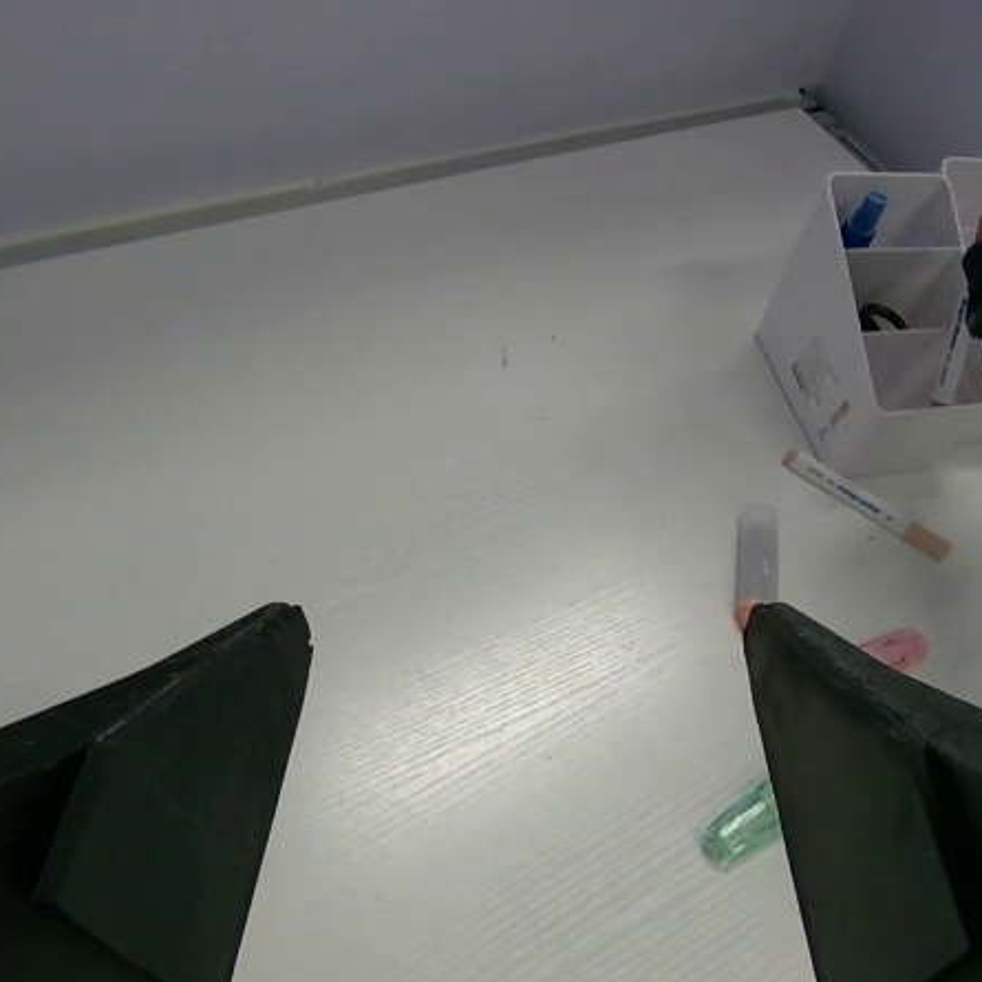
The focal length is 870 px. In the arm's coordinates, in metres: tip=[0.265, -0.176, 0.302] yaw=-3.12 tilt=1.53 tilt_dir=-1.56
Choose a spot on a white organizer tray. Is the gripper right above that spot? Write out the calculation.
White organizer tray: pixel (857, 389)
Going straight down, the gripper lands at: (423, 949)
Gap right in the picture ≈ 0.239 m
Gap up in the picture ≈ 0.314 m
Picture right, in the arm's axes = (cos(yaw), sin(yaw)) = (cos(-3.12), sin(-3.12)) = (-1.000, -0.022)
Picture up, in the arm's axes = (-sin(yaw), cos(yaw)) = (0.022, -1.000)
Move = gap right × picture right + gap up × picture up = 0.239 × (-1.000, -0.022) + 0.314 × (0.022, -1.000) = (-0.232, -0.319) m
New position = tip + move = (0.265, -0.176) + (-0.232, -0.319) = (0.033, -0.495) m
Distance to move = √((-0.232)² + (-0.319)²) = 0.394 m
Lined up (within 0.02 m)? 0.394 ≥ 0.02, so no
